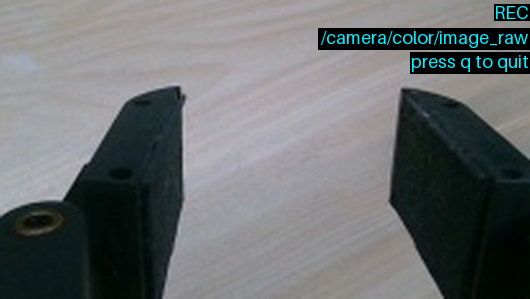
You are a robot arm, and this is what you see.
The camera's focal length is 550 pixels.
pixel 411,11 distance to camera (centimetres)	31
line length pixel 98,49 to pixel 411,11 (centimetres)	18
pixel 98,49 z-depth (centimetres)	25
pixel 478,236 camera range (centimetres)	8
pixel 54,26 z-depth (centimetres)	25
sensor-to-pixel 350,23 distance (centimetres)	30
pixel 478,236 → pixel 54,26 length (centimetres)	23
